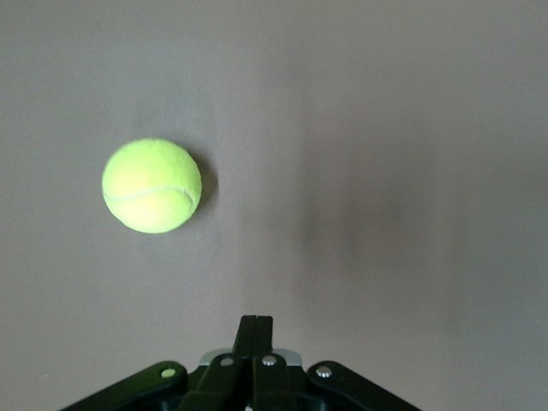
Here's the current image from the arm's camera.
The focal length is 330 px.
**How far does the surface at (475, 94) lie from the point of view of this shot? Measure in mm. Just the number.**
270

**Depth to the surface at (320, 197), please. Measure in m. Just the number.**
0.274

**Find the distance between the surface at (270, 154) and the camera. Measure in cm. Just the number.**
26.8

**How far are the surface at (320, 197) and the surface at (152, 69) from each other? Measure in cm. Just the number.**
16.6

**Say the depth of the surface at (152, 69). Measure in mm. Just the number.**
257

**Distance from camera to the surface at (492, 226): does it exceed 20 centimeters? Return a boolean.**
True

